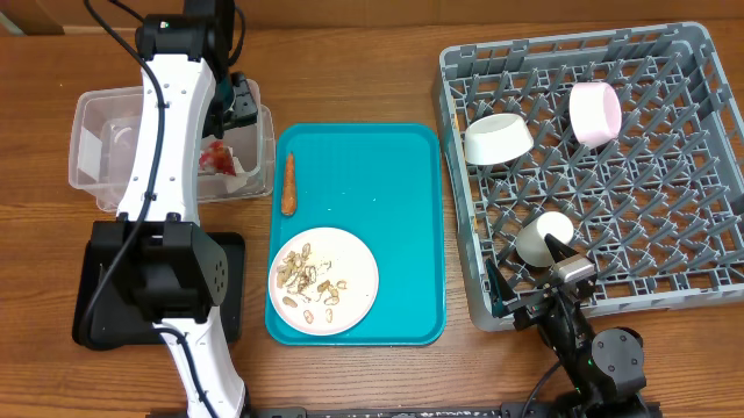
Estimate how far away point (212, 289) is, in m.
0.524
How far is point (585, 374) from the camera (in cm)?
62.0
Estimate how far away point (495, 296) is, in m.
0.733
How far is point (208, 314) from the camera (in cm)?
55.0
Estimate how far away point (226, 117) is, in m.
0.719
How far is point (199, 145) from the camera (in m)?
0.545
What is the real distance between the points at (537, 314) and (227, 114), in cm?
48.2
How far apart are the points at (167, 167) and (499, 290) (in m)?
0.433
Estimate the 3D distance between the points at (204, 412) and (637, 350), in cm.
51.2
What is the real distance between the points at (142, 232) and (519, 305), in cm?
45.6
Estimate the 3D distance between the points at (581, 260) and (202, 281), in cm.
48.4
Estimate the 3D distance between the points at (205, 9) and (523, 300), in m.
0.526
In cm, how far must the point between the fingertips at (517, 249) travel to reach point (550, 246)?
4.8
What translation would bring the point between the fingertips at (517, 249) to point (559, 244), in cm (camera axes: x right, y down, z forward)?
5.3, -0.8, -1.6
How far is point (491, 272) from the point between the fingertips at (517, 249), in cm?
5.7
